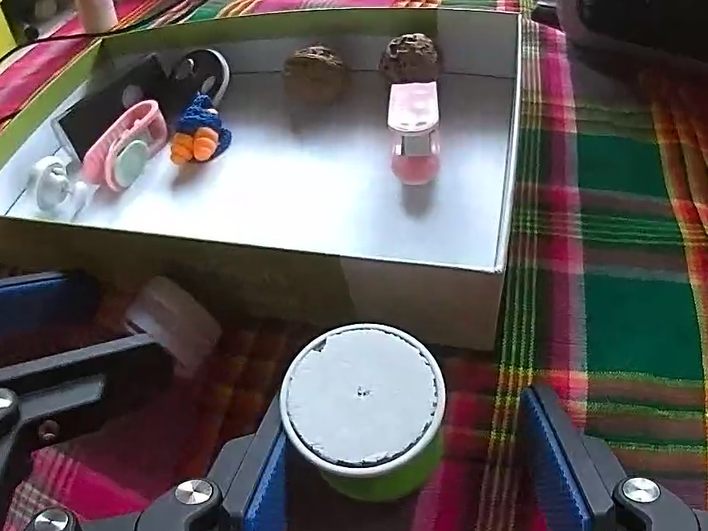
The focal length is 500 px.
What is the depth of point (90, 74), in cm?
23.4
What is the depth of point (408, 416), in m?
0.096
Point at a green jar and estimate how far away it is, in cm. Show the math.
Position in the image: (363, 415)
Edges: (281, 413), (444, 413)
Size in the image = 444 - 281 = 163 px
Physical size ≈ 3.3 cm
Depth = focal length * physical size / size in the image = 500 * 3.3 / 163 = 10.1 cm
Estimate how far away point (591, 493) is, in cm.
7.6
